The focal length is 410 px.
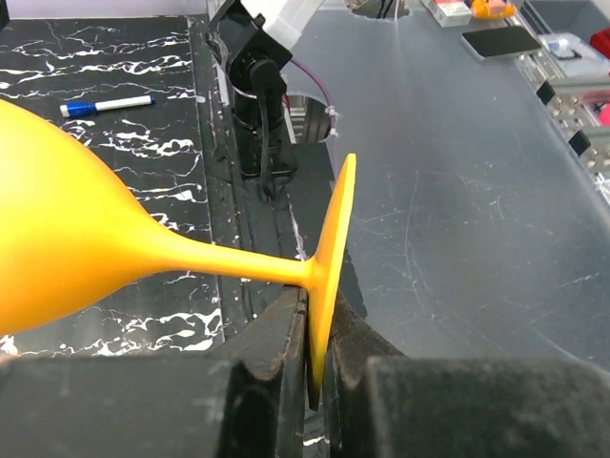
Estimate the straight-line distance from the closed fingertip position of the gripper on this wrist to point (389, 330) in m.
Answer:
0.303

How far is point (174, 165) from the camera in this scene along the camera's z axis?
50.7 centimetres

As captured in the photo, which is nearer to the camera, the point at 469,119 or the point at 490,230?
the point at 490,230

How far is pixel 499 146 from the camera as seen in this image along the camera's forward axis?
59.2 cm

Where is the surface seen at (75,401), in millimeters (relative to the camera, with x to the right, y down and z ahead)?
(-18, 13, 32)

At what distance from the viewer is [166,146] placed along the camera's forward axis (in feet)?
1.710

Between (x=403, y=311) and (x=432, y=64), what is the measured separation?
441mm

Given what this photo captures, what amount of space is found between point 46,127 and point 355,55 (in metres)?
0.616

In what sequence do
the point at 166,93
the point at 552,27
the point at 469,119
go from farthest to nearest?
the point at 552,27
the point at 469,119
the point at 166,93

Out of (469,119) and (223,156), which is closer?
(223,156)

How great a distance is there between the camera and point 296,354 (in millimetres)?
80

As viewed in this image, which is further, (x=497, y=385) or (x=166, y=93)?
(x=166, y=93)

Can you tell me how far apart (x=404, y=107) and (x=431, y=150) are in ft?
0.282

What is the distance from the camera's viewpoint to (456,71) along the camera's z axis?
26.43 inches

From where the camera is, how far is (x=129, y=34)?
0.624m

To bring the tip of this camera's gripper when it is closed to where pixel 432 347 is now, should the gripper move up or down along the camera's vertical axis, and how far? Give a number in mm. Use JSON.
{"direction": "down", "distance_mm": 104}

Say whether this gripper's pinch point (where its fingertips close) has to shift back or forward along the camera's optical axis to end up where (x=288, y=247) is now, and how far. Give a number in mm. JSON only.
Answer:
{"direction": "forward", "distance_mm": 317}

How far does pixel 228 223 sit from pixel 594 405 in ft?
1.510

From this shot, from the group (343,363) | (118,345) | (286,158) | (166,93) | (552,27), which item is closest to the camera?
(343,363)

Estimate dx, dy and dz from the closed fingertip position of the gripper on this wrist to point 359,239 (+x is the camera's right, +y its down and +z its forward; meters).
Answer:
(0.062, -0.007, 0.332)

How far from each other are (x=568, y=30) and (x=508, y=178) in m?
2.328

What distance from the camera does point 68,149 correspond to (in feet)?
0.385

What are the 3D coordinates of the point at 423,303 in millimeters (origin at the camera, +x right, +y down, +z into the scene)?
(131, 82, 447)

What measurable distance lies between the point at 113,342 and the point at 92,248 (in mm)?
320

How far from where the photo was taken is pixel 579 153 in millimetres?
599

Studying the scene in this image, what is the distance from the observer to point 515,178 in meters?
0.562

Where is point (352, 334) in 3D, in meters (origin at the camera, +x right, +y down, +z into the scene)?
(0.010, 0.023, 0.088)
